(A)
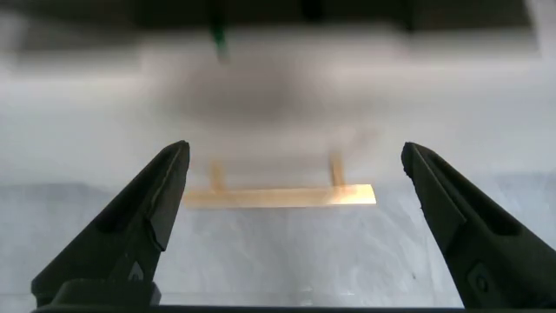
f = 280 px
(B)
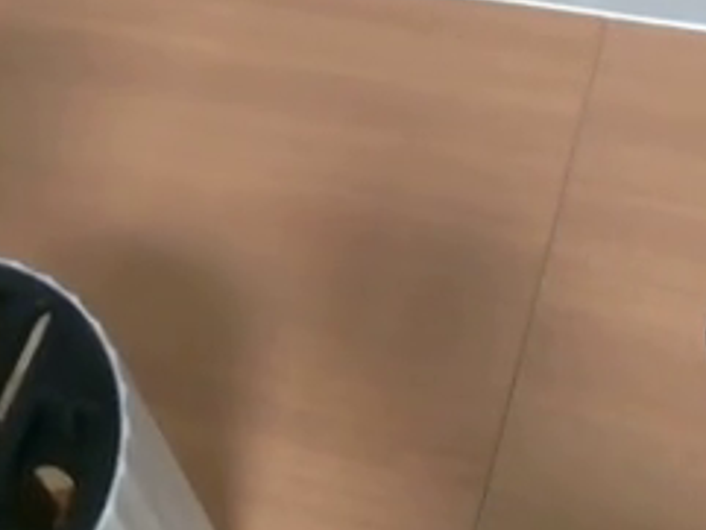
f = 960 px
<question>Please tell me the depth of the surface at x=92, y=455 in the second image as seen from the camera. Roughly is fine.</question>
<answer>26 cm</answer>
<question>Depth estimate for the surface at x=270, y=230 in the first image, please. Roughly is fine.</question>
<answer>66 cm</answer>
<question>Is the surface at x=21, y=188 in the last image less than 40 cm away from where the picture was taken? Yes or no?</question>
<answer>No</answer>
